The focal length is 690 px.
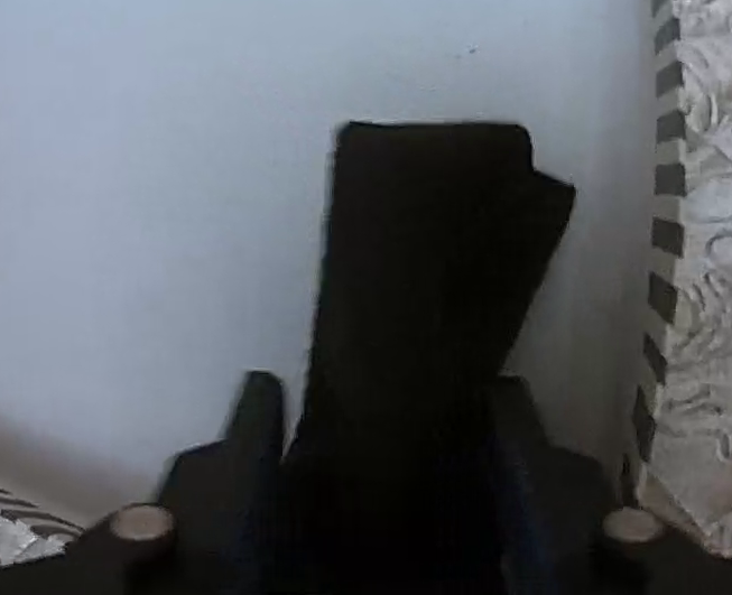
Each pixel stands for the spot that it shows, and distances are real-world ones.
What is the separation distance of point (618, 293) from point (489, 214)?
36 mm

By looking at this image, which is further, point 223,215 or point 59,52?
point 59,52

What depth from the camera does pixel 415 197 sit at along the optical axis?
0.139 meters

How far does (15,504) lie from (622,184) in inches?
6.81

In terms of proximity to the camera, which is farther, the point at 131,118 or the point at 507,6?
the point at 131,118

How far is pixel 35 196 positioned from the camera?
0.726 ft

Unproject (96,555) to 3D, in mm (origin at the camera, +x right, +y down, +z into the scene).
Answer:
(-32, 31, 73)

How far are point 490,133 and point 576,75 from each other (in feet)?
0.149

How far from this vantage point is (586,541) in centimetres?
7.9

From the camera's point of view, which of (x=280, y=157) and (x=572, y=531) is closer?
(x=572, y=531)

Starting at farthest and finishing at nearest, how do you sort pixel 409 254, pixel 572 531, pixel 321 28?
pixel 321 28 > pixel 409 254 > pixel 572 531

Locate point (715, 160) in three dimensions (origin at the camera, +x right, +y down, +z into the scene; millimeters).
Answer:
(86, -32, 151)

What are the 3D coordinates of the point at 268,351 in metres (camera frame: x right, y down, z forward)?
(-0.024, 0.013, 0.169)

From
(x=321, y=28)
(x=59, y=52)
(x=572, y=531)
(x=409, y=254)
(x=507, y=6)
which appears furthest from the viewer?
(x=59, y=52)

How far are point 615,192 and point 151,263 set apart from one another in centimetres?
12.7

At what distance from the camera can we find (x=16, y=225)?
0.720 ft

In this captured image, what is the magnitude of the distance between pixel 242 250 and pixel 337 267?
5.1cm

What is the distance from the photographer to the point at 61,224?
21.1 cm

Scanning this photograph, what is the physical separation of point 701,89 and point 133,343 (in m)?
0.168

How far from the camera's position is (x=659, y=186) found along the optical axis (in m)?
0.126

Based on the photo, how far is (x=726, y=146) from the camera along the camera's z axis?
151mm

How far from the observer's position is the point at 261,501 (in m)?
0.089

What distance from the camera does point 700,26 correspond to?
165mm
